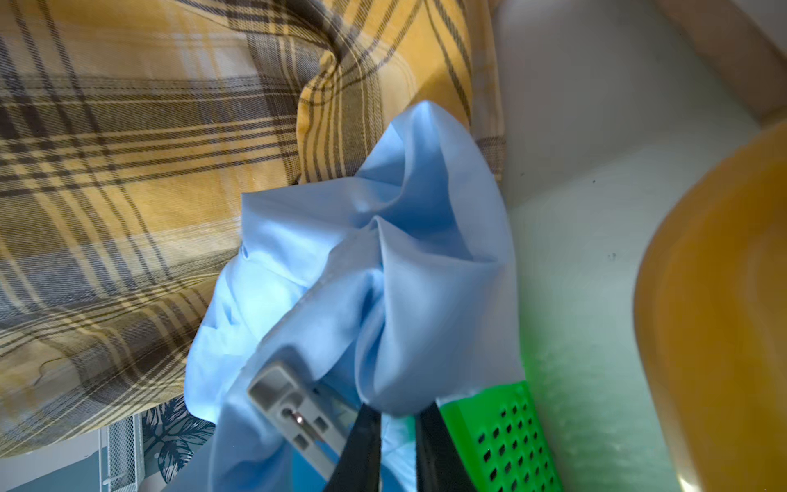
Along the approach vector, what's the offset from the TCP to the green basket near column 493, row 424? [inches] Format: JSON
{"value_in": 0.9}
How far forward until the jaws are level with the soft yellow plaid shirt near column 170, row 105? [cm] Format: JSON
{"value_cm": 13.6}
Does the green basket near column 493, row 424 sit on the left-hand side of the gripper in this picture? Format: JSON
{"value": false}
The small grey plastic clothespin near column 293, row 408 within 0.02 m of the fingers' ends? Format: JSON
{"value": false}
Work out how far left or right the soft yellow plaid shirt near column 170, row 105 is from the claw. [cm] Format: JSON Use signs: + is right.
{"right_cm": -15.0}
